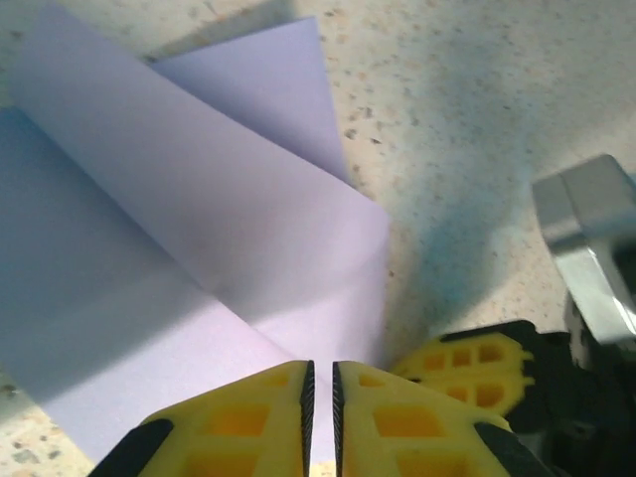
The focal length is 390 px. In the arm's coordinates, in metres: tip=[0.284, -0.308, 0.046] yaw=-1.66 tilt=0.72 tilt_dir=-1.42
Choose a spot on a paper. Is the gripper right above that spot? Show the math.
Paper: pixel (270, 233)
Spot straight below the gripper: (250, 323)
Gap right in the image: about 0.009 m
Gap up in the image: about 0.028 m
Image right, in the arm's axes = (cos(yaw), sin(yaw)) = (cos(-1.66), sin(-1.66)) = (-0.089, -0.996)
Image up, in the arm's axes = (-sin(yaw), cos(yaw)) = (0.996, -0.089)
Move = gap right * image right + gap up * image up = 0.009 * (-0.089, -0.996) + 0.028 * (0.996, -0.089) = (0.027, -0.011) m
Target = tip + move = (0.284, -0.308) + (0.027, -0.011) = (0.311, -0.319) m
Distance to move = sqrt(0.027^2 + (-0.011)^2) = 0.029 m
Lined up (within 0.02 m)? 0.029 >= 0.02, so no
